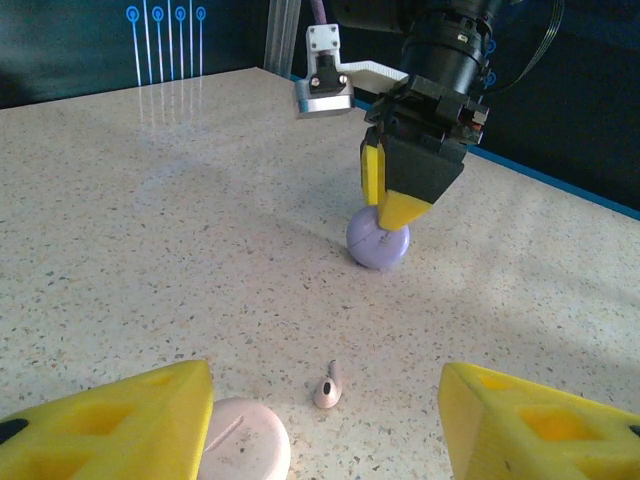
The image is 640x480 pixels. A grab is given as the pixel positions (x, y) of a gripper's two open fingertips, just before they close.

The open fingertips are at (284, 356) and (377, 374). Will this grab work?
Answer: No

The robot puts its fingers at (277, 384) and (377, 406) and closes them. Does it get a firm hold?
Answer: Yes

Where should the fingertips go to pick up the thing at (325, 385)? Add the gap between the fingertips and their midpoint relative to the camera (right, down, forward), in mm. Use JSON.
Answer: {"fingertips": [[276, 375], [380, 412]], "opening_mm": 60, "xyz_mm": [4, 84, 212]}

